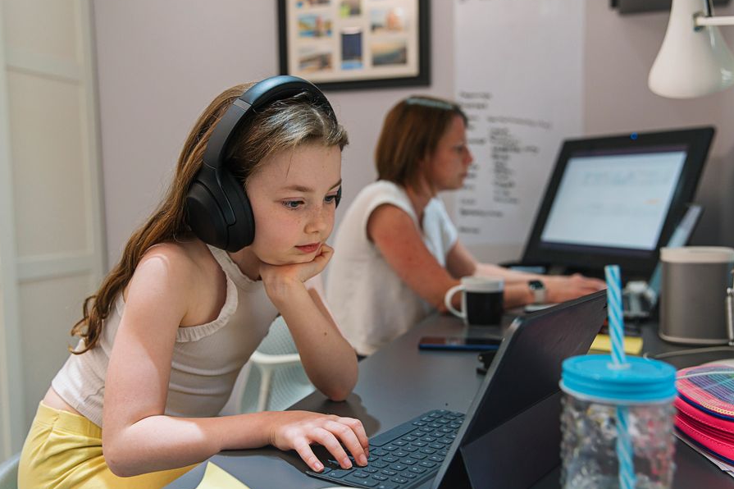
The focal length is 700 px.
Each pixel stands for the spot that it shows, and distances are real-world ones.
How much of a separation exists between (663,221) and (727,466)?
1.18 m

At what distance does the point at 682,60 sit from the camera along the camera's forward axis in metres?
1.17

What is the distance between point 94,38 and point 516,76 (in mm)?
1595

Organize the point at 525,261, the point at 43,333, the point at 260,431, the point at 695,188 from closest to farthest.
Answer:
the point at 260,431 → the point at 695,188 → the point at 525,261 → the point at 43,333

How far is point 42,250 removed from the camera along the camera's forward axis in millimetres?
2492

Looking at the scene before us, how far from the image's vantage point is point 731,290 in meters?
1.08

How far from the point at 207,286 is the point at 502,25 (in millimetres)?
1646

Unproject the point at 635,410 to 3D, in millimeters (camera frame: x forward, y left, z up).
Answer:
(378, -147, -91)

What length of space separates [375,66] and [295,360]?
117cm

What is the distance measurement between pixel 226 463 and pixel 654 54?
75.4 inches

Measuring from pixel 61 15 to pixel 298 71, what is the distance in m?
0.91

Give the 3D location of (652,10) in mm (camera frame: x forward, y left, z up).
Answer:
(2090, -857, 703)

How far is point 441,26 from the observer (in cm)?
230

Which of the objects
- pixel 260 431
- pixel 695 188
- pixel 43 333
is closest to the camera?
pixel 260 431

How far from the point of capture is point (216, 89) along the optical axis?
8.39 feet

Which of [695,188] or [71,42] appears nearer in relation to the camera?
[695,188]

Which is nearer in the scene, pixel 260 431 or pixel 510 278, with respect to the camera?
pixel 260 431

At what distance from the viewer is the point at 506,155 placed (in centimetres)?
227

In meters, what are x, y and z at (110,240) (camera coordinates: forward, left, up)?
(2.75, 1.00, 0.01)

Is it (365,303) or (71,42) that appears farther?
(71,42)

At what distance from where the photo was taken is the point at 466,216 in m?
2.34

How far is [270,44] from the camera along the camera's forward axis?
2472 millimetres

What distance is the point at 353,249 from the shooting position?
1844 mm
